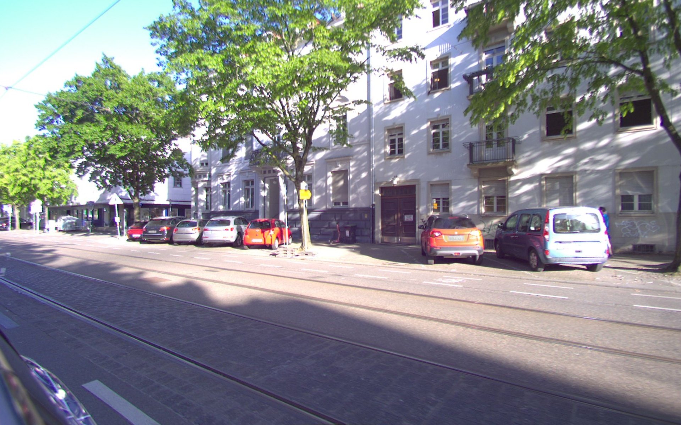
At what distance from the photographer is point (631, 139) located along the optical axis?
13107 mm

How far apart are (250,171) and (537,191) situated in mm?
18506

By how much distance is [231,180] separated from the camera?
2757cm

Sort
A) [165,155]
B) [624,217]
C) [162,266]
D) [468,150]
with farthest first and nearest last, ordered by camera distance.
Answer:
[165,155], [468,150], [624,217], [162,266]

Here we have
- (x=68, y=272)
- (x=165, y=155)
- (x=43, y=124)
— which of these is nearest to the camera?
(x=68, y=272)

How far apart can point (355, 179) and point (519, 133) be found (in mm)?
8693

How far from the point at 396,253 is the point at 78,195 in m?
40.0

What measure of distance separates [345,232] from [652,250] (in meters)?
12.9

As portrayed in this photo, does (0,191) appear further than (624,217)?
Yes

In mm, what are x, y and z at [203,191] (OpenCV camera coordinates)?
(-11425, -1677, 30652)

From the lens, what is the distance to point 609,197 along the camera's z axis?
13.5 metres

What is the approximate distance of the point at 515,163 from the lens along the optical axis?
48.9ft

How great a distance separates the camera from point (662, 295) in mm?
7307

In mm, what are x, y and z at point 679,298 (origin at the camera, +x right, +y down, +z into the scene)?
(6881, 1691, 7076)

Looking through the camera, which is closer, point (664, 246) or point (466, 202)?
point (664, 246)

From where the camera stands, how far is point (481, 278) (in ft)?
31.5

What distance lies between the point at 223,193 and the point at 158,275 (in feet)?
64.0

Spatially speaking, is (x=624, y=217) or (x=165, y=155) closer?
(x=624, y=217)

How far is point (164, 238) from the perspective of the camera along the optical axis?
70.3 ft

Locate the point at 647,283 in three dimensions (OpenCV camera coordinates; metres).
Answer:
(7.46, 1.67, 8.45)

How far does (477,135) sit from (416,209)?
459 centimetres

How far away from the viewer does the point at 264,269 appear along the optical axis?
1142 cm

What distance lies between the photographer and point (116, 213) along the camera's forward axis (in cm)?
4635
